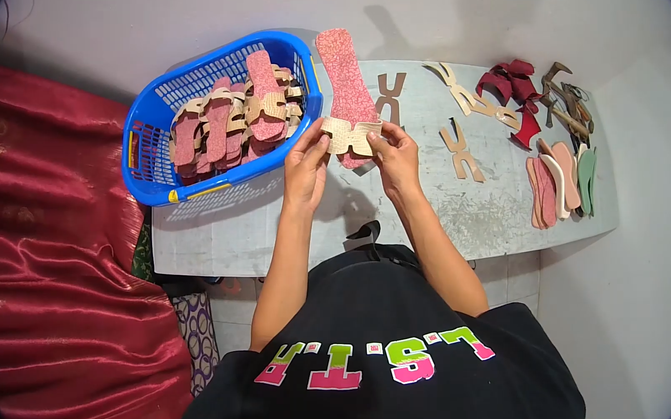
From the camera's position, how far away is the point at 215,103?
0.598 metres

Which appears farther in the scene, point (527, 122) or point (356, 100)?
point (527, 122)

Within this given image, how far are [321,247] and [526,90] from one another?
35.12 inches

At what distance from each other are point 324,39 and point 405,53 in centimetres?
51.6

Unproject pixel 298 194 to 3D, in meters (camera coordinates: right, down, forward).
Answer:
(-0.058, -0.023, 0.394)

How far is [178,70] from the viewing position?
575 mm

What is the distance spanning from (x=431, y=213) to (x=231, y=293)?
1.462 meters

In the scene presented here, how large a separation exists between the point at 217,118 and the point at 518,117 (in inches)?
38.66

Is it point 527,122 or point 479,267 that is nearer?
point 527,122

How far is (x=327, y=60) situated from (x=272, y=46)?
34.4 centimetres

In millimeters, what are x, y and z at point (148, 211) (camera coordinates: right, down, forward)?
(-689, 9, 765)

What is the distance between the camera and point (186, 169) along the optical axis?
0.650m

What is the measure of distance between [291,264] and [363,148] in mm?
225

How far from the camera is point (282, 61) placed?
603mm

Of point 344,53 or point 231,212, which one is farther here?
point 231,212

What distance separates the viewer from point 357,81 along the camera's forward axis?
1.277ft

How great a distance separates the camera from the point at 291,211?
39.6cm

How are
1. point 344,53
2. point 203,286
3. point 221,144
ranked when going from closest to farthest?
point 344,53
point 221,144
point 203,286

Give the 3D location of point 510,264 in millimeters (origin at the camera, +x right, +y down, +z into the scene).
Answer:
(1120, 352, 1338)

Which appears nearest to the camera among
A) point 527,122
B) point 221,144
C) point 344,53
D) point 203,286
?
point 344,53

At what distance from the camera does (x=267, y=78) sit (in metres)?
0.532

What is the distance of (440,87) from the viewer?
0.747 metres

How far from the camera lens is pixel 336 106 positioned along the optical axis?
0.408 meters
